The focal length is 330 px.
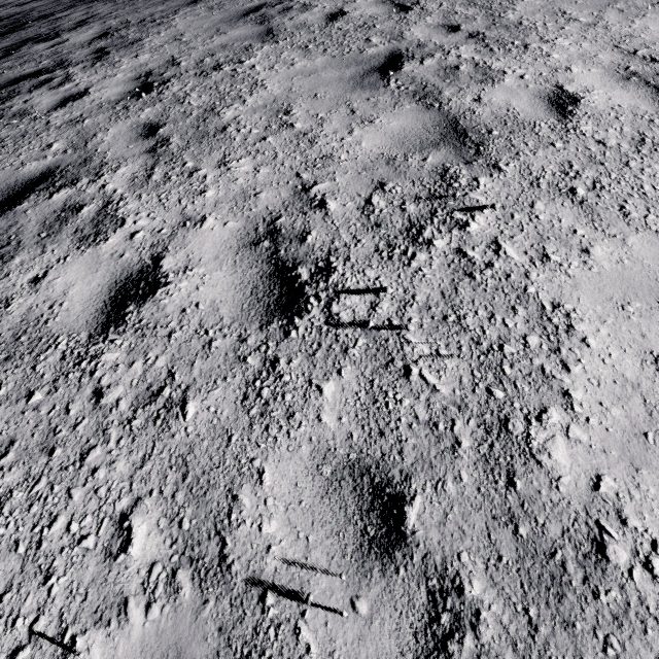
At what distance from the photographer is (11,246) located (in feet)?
8.36

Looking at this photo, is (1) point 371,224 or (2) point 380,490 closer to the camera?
(2) point 380,490

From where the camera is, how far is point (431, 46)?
408cm

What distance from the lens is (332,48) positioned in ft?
14.4

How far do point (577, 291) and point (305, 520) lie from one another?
1.95m

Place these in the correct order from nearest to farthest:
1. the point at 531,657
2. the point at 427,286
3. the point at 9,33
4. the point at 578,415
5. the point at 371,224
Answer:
the point at 531,657 → the point at 578,415 → the point at 427,286 → the point at 371,224 → the point at 9,33

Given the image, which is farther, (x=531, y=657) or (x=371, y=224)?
(x=371, y=224)

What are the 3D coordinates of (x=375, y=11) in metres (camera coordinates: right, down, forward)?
(0.72, -4.98, 5.16)

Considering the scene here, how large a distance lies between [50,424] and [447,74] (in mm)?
4695

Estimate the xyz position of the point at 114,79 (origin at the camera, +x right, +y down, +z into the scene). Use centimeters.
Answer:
(-302, -351, 463)

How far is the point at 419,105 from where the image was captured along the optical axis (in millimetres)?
3293

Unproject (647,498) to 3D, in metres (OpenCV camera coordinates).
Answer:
(1.32, 0.70, 1.36)

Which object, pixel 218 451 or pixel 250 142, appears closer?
pixel 218 451

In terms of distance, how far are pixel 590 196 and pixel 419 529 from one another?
2568mm

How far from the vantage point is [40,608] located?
130 cm

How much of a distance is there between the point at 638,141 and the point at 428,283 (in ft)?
7.93

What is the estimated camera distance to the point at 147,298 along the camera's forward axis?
7.12 feet

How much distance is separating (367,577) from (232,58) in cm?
594

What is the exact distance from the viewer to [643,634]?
45.2 inches

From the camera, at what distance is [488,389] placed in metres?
1.66

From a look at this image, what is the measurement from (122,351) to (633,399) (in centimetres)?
273

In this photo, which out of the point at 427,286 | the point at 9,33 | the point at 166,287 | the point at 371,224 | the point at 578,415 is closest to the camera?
the point at 578,415

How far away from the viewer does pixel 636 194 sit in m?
2.38
